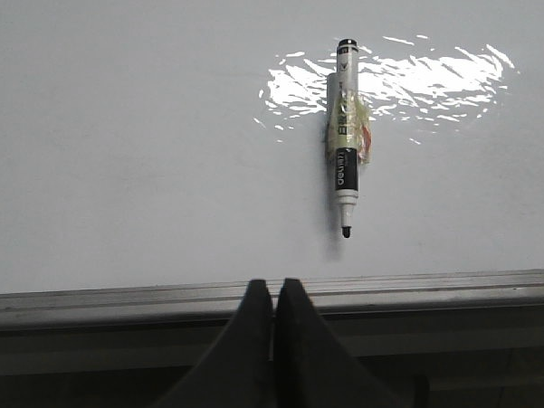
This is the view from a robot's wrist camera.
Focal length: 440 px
Please determine how far apart the grey edge rail at pixel column 119, row 301 and the spot at column 133, row 214 are. I need it in inches. Roughly is fine.
2 inches

Identify whichever of the grey edge rail at pixel column 119, row 301 and the spot at column 377, row 389 lies farther from the camera.
the grey edge rail at pixel column 119, row 301

Compute the depth of the spot at column 176, row 34 in camera coordinates. I need it in inches. Roughly is fine.
13 inches

